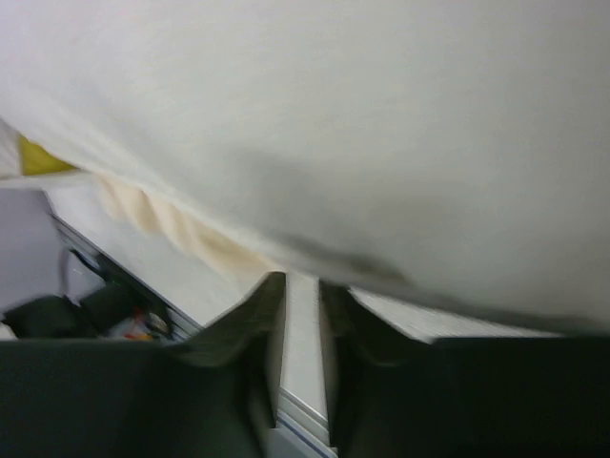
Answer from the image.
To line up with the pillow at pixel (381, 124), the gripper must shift right.
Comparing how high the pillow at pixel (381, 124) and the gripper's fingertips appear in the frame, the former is higher.
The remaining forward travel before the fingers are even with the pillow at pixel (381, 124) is 4.6 centimeters.
